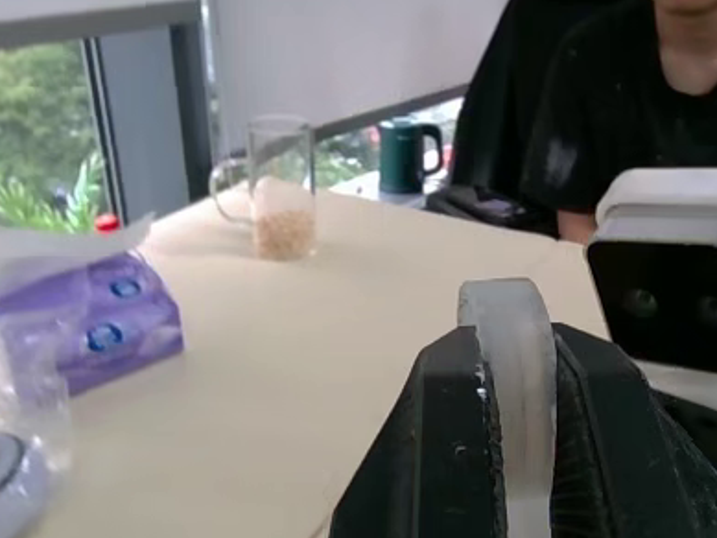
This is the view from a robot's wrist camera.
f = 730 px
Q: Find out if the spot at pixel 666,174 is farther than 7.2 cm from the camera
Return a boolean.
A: true
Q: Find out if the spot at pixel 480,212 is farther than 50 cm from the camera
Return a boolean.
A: true
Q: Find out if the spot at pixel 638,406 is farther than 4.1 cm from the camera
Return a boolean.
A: true
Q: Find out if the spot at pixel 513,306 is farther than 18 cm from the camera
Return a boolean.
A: false
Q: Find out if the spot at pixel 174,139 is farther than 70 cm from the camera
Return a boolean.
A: true
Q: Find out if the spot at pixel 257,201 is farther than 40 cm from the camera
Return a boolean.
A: true
